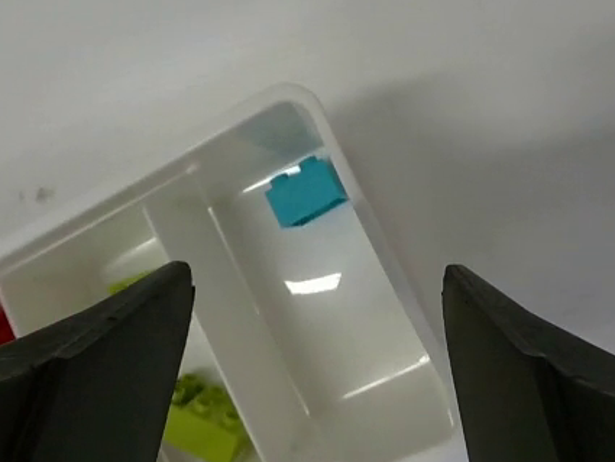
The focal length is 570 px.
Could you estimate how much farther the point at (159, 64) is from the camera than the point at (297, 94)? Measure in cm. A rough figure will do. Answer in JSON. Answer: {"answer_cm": 11}
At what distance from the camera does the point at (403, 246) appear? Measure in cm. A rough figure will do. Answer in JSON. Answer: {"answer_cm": 28}
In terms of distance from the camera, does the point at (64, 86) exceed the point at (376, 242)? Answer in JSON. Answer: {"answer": true}
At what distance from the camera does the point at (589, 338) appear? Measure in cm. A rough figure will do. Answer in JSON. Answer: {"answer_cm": 26}
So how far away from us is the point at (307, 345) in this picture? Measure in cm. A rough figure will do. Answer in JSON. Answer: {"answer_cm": 30}
